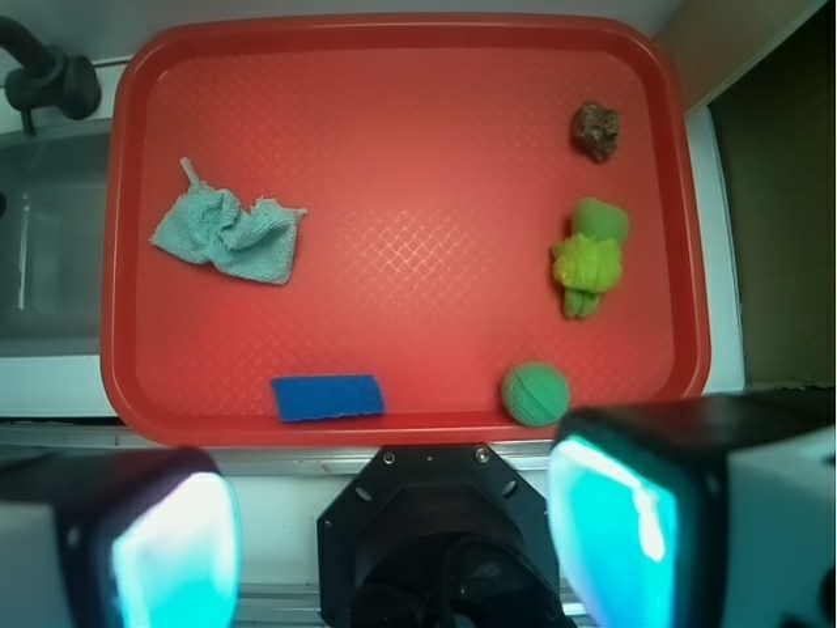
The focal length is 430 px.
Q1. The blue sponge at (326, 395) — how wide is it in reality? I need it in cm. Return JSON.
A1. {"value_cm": 2.8}

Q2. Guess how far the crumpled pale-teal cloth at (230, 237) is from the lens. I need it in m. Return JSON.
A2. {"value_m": 0.290}

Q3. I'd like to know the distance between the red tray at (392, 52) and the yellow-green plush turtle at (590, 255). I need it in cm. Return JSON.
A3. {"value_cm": 21.1}

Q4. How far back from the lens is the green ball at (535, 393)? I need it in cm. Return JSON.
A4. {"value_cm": 25.7}

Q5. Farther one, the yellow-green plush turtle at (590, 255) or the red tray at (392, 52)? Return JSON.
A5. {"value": "red tray"}

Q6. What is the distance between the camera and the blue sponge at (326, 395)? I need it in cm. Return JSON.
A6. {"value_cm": 28.1}

